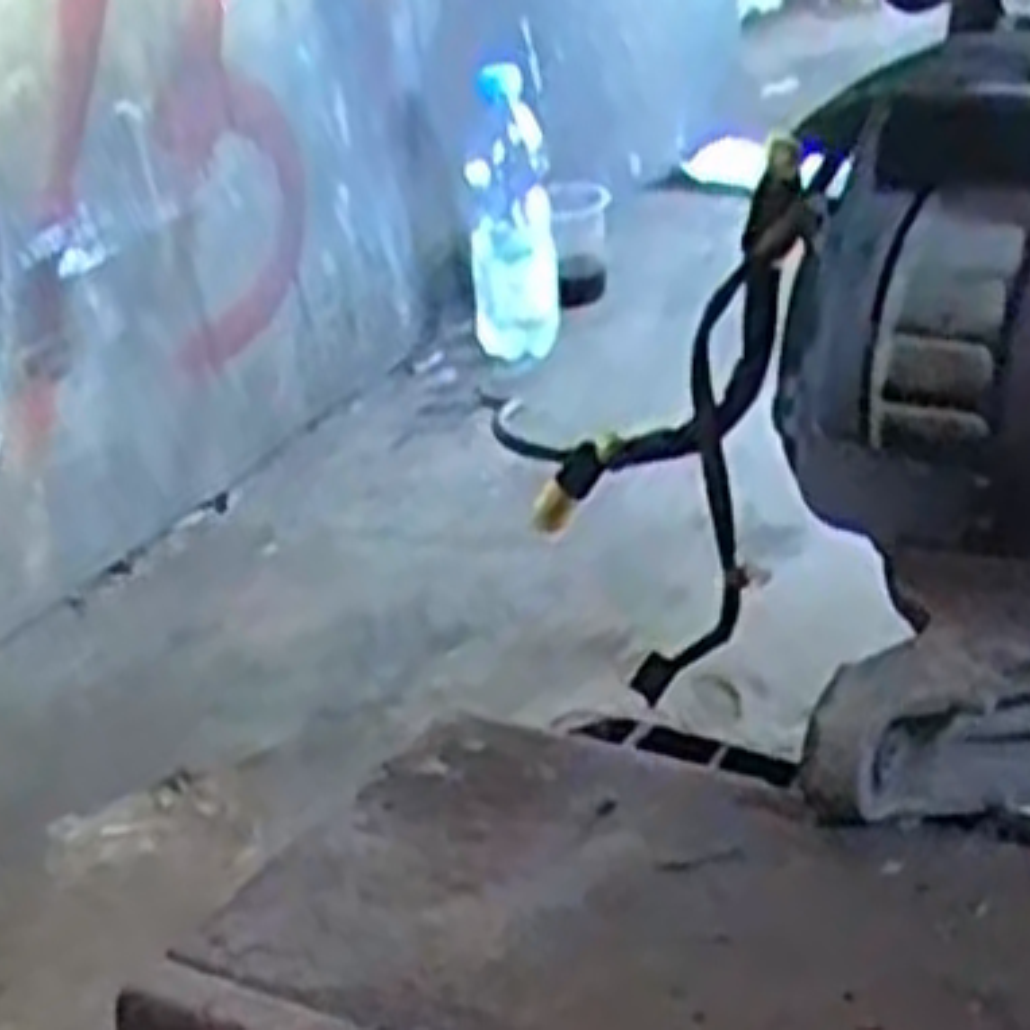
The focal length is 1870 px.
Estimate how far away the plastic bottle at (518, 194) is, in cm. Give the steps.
Endpoints: (500, 62), (522, 360)
Physical size ≈ 24.4 cm
Size in pixels = √((522 - 500)² + (360 - 62)²) = 299 px
Depth = focal length · physical size / size in pixels = 1870 · 24.4 / 299 = 152.6 cm
